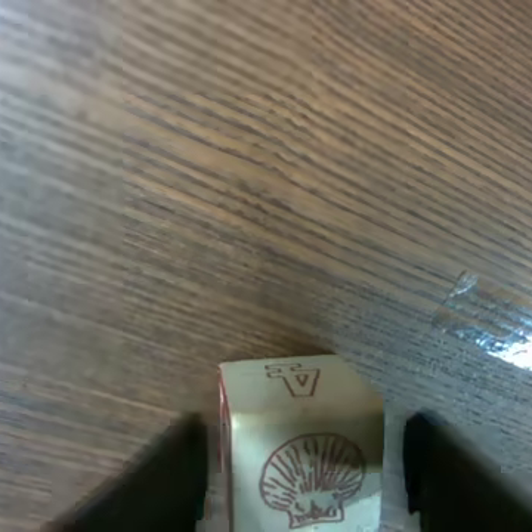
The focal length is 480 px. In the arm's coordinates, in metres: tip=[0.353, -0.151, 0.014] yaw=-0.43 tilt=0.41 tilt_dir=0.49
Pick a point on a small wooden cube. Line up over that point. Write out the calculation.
Small wooden cube: at (299, 472)
Spot straight below the gripper: (308, 437)
Gap right in the image: about -0.003 m
Gap up in the image: about -0.005 m
Image right, in the arm's axes = (cos(yaw), sin(yaw)) = (cos(-0.43), sin(-0.43)) = (0.909, -0.417)
Image up, in the arm's axes = (-sin(yaw), cos(yaw)) = (0.417, 0.909)
Move = gap right * image right + gap up * image up = -0.003 * (0.909, -0.417) + (-0.005) * (0.417, 0.909) = (-0.005, -0.003) m
Goal = tip + move = (0.353, -0.151) + (-0.005, -0.003) = (0.348, -0.154) m
Length of the move = sqrt((-0.005)^2 + (-0.003)^2) = 0.006 m
Lined up before moving (within 0.02 m)? 0.006 < 0.02, so yes
